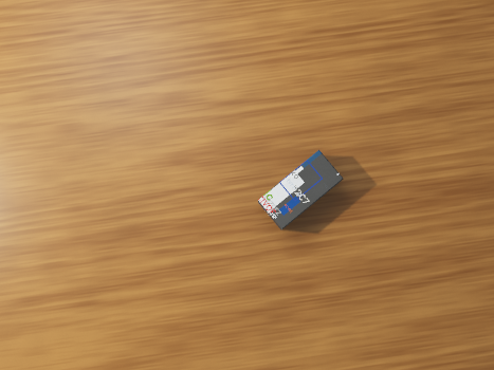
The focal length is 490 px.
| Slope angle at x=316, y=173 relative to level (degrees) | 0 deg |
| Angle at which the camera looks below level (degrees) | 84 deg |
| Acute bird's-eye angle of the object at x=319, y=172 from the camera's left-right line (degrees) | 39 deg |
